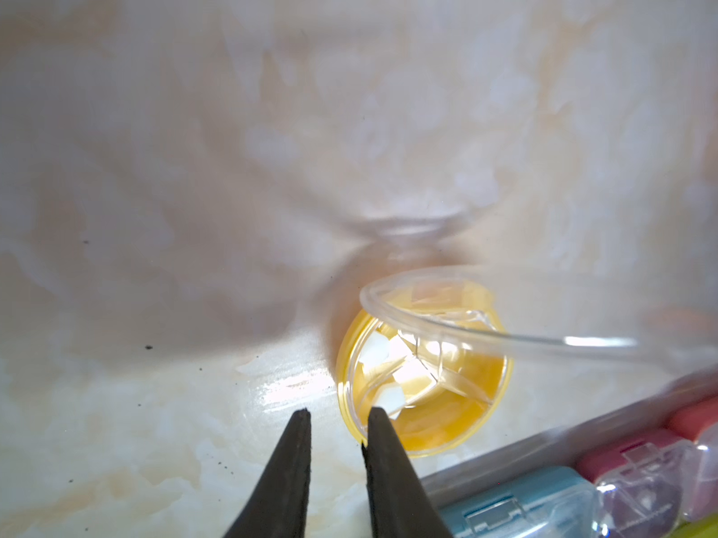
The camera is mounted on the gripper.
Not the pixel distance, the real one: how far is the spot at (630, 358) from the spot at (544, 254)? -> Best guess: 8.9cm.
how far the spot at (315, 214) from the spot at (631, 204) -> Looks like 14.7cm.
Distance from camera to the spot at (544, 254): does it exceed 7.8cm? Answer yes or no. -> yes
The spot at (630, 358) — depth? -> I'd say 17.7cm.
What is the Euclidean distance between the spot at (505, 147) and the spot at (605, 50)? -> 5.3cm
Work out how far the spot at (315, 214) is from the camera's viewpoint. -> Its depth is about 10.5cm.
